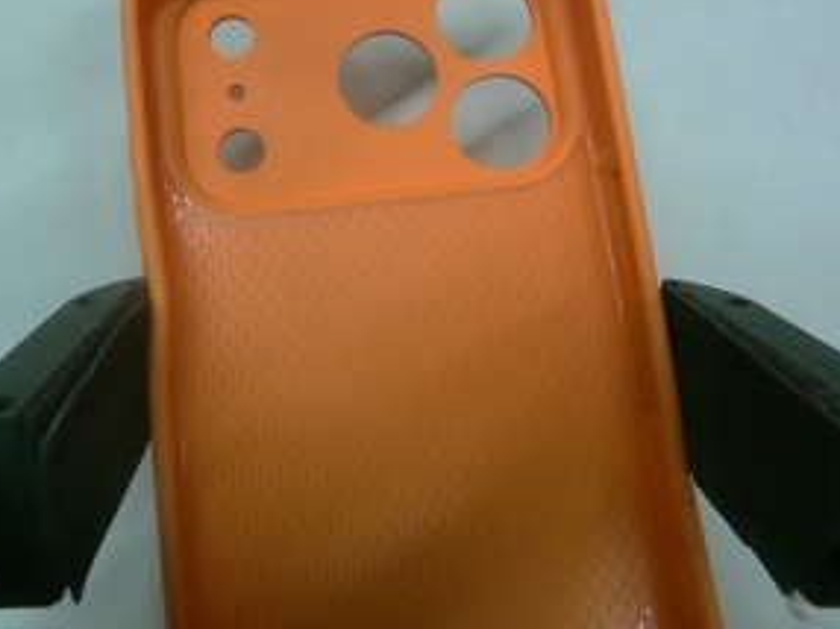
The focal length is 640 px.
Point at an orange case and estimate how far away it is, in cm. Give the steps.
Pixel: (421, 465)
Endpoints: (154, 296), (649, 259)
Size in the image = √((649 − 154)² + (296 − 259)²) = 496 px
Physical size ≈ 6.6 cm
Distance = focal length × physical size ÷ size in the image = 640 × 6.6 ÷ 496 = 8.5 cm
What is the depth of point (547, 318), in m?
0.090
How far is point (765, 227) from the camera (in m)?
0.123
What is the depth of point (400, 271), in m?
0.091
